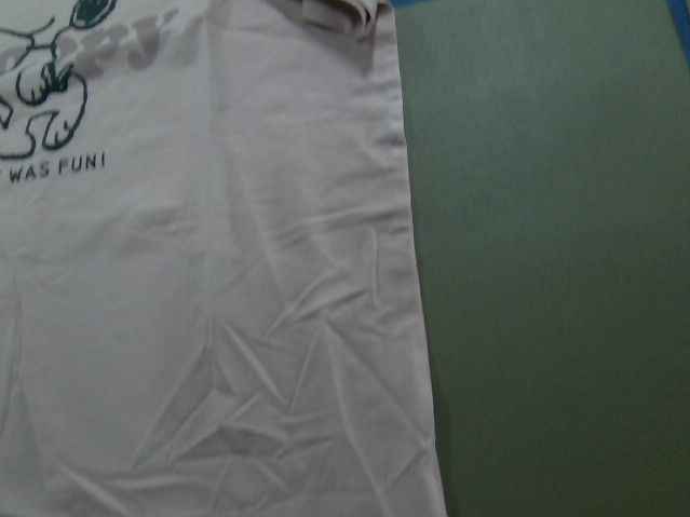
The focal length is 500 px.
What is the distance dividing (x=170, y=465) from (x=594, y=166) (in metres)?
0.27

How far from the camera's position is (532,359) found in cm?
23.6

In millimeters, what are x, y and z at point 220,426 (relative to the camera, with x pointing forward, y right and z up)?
(256, -63, -86)

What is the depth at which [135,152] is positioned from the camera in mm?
306

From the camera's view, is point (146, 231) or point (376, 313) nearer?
point (376, 313)

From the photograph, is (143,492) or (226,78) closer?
(143,492)

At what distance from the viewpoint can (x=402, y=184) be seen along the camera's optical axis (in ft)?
0.89

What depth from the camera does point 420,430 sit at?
0.24 m

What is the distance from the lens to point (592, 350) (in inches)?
9.14

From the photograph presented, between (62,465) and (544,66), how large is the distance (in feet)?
1.11

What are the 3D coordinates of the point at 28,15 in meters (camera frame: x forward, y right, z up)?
(0.352, -0.224, 0.172)

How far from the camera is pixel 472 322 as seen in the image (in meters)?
0.24

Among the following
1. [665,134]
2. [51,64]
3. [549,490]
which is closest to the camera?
[549,490]

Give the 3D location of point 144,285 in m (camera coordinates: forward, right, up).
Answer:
(0.283, -0.114, -0.015)

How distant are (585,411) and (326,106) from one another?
209 mm

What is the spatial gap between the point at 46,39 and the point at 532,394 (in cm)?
37.9

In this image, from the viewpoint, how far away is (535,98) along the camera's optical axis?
26.7 centimetres

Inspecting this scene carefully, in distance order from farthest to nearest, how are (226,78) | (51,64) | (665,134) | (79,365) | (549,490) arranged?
(51,64) > (226,78) > (79,365) > (665,134) > (549,490)

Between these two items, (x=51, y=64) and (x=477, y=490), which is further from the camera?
(x=51, y=64)

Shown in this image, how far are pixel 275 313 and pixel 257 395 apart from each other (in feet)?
0.14

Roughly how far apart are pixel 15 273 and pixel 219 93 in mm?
165

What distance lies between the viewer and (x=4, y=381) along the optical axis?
0.938 feet

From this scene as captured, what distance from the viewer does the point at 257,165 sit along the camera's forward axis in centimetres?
28.8
